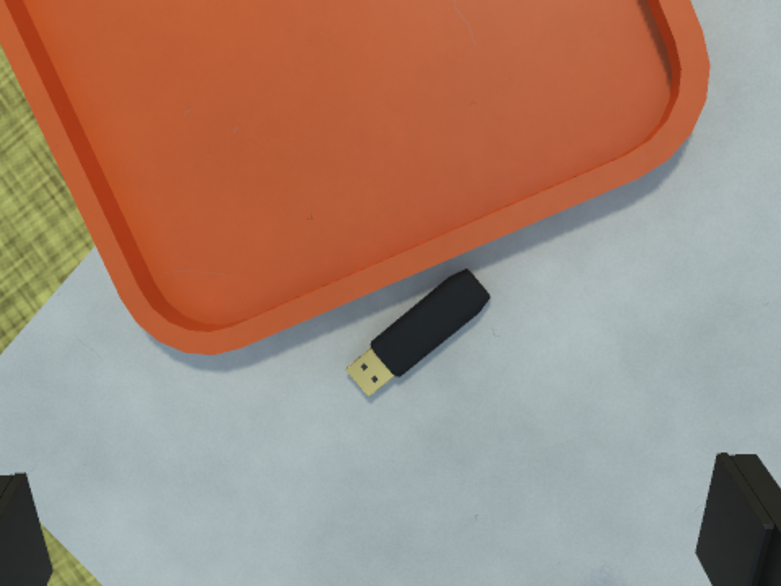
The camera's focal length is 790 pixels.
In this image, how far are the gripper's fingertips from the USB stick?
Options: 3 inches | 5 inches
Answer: 5 inches
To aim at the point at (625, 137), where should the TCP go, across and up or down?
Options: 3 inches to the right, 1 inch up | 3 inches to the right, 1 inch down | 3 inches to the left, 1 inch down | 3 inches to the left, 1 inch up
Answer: 3 inches to the right, 1 inch up
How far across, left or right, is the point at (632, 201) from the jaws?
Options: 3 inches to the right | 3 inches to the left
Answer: 3 inches to the right
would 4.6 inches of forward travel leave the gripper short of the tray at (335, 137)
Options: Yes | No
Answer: Yes
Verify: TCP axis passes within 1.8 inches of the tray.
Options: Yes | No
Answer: Yes
